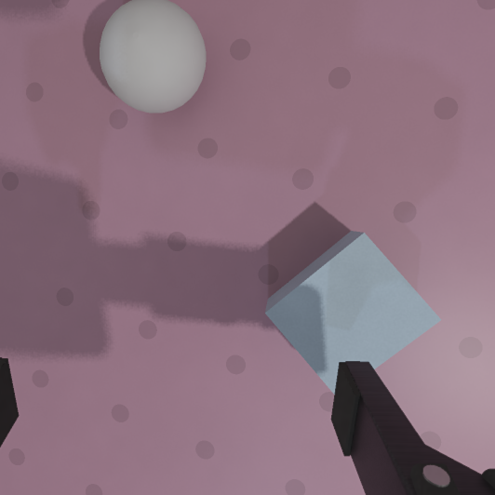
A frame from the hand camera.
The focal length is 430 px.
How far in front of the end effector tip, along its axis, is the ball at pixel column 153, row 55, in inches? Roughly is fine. 2 in
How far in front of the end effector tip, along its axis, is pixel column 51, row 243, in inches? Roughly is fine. 3 in
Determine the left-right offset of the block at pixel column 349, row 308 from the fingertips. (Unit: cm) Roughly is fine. right by 6 cm
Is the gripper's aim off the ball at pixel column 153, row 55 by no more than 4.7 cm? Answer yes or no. no
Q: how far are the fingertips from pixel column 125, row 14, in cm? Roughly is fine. 12 cm
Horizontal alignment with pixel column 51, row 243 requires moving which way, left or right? left
